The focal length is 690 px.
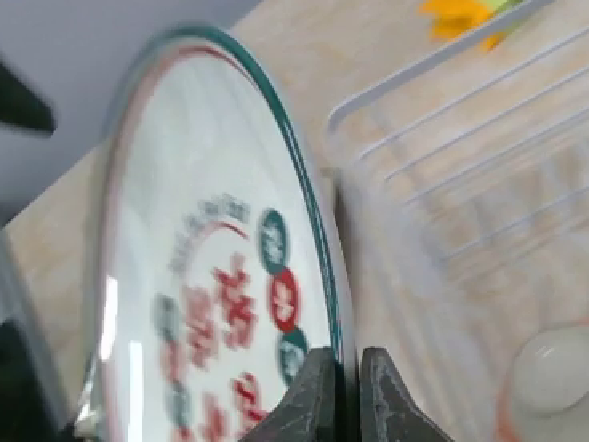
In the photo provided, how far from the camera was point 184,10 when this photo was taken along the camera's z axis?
0.817 m

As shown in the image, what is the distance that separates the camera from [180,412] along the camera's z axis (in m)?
0.229

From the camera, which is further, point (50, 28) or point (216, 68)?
point (50, 28)

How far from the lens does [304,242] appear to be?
0.553 feet

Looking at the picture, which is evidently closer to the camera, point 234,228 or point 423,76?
point 234,228

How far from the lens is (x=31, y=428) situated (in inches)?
22.99

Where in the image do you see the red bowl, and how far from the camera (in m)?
(581, 415), 0.283 m

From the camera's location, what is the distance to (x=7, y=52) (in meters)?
0.759

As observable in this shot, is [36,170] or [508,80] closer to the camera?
[508,80]

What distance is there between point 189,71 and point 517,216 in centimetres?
32.9

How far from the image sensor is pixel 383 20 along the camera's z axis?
665 millimetres

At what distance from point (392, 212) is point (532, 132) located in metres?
0.121

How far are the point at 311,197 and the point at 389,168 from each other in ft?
1.349

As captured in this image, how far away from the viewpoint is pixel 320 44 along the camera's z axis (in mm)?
692

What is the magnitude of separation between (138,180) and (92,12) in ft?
1.948

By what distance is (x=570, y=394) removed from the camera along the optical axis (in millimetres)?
288

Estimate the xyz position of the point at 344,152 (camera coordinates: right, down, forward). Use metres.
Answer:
(0.044, -0.057, 0.592)

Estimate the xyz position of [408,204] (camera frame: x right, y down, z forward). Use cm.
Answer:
(8.9, -1.3, 52.7)
